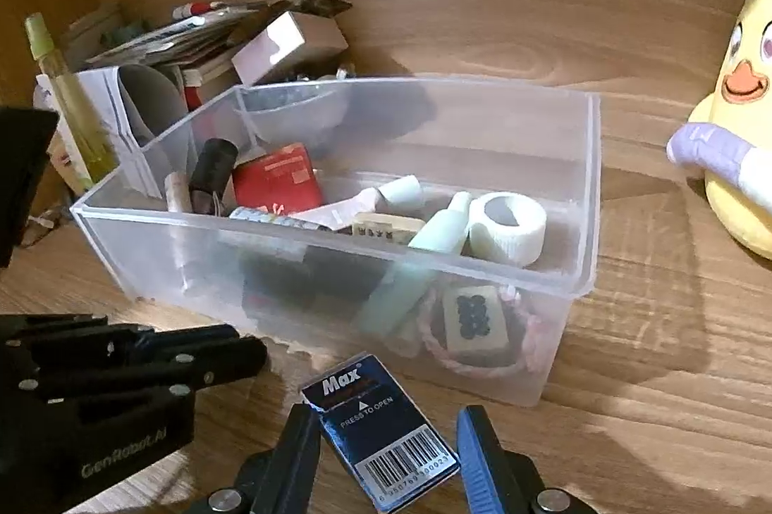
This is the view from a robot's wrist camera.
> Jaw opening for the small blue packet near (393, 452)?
Probably around 3 cm.
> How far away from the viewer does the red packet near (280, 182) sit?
Maybe 27 cm.
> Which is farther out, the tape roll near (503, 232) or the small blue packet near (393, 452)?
The tape roll, I'd say.
